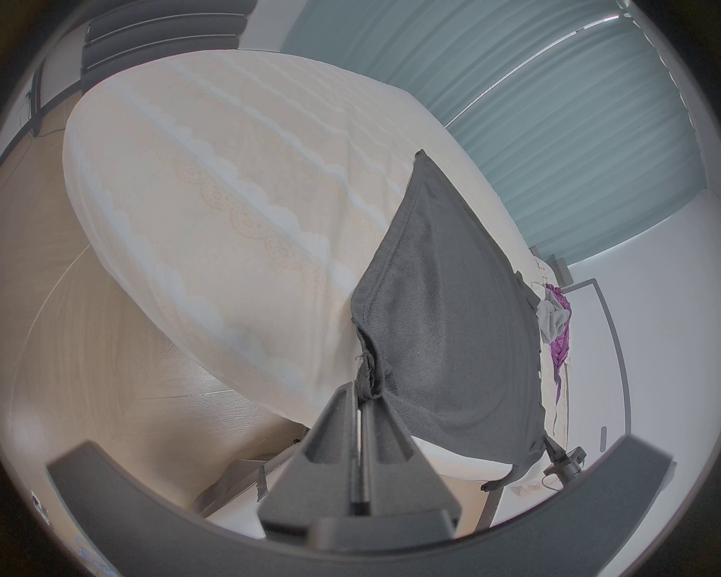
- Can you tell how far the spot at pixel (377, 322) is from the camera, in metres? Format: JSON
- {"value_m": 0.130}
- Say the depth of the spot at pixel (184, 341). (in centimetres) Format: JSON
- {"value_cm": 9.1}
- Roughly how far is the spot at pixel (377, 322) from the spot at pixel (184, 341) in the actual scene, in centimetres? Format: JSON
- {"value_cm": 12.5}
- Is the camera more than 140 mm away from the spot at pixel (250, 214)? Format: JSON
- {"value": false}
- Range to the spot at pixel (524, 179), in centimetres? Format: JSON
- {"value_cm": 111.9}
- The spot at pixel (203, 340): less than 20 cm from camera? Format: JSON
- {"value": true}
